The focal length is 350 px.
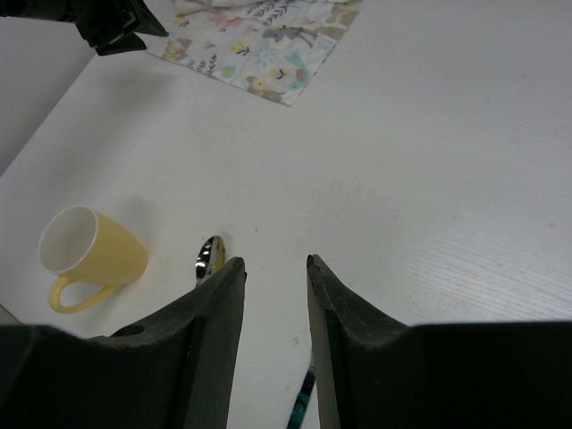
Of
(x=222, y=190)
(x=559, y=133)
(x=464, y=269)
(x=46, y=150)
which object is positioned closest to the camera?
(x=464, y=269)

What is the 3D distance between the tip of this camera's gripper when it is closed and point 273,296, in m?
0.26

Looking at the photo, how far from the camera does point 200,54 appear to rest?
599 millimetres

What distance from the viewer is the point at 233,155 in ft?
1.61

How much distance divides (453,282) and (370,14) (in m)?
0.40

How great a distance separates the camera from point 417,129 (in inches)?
16.53

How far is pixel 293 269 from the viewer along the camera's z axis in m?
0.40

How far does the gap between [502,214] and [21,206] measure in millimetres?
704

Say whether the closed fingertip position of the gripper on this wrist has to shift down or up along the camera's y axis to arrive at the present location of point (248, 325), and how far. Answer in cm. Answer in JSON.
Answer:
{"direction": "down", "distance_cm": 10.1}

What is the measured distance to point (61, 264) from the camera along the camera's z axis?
39.7 centimetres

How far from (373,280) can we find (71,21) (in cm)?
46.0

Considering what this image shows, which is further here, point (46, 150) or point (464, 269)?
point (46, 150)

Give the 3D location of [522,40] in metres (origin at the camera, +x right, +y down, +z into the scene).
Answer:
(0.285, -0.214, 0.424)

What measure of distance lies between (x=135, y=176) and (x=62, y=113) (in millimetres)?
262

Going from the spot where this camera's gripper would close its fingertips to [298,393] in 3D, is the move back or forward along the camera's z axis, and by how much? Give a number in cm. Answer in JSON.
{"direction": "forward", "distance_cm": 19.9}

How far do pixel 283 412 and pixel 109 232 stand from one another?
0.875ft

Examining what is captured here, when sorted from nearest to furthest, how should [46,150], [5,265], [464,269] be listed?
[464,269]
[5,265]
[46,150]

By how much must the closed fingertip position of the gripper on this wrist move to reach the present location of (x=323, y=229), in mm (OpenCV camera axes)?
(46, -5, 260)

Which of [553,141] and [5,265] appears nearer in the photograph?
[553,141]

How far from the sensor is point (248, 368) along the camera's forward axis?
37.2cm

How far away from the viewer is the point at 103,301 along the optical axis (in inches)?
18.14

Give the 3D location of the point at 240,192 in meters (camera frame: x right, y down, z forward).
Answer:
(-0.061, -0.032, 0.463)

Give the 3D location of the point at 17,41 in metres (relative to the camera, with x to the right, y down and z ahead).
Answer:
(-0.471, -0.306, 0.610)

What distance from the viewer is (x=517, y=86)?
403mm

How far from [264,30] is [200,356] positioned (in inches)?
23.54

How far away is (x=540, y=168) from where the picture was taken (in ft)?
1.19

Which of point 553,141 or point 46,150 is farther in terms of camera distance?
point 46,150
